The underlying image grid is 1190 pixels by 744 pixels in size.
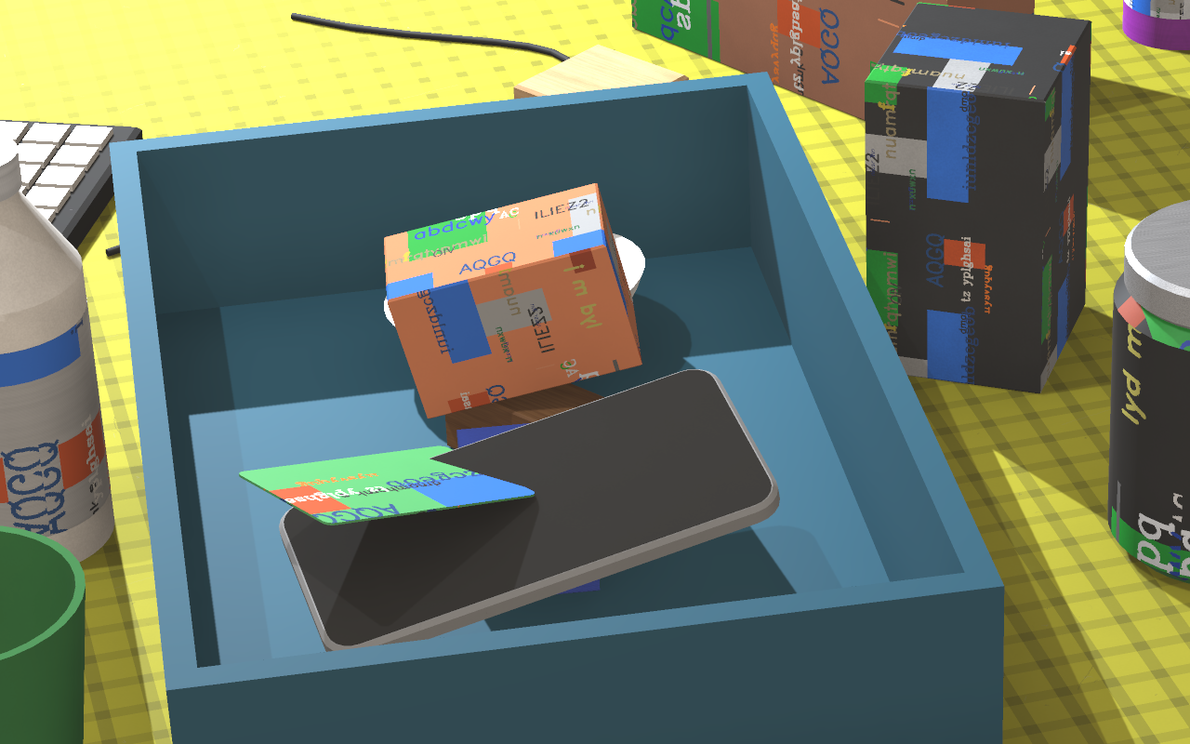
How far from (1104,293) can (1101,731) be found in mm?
295

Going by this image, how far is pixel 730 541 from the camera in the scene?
134.6 centimetres

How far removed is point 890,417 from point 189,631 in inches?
10.05

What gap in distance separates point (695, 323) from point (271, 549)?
217mm

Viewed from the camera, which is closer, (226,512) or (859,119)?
(226,512)

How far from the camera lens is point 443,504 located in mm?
1256

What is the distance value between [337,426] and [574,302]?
12.4cm

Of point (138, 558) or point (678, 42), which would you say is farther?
point (678, 42)

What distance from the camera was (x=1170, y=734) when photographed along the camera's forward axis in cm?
123.9

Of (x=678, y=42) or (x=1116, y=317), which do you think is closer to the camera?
(x=1116, y=317)

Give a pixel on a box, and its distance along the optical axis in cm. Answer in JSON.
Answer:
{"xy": [979, 192], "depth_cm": 139.7}

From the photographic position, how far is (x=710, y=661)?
118.0 cm

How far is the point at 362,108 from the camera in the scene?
1669mm

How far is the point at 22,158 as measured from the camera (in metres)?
1.603

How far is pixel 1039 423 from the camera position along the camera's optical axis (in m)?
1.412

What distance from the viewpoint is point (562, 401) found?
4.531 feet

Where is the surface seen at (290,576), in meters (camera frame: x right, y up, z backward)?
(-0.107, -0.072, -1.339)

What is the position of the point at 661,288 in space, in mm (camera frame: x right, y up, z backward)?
(26, 33, -1509)
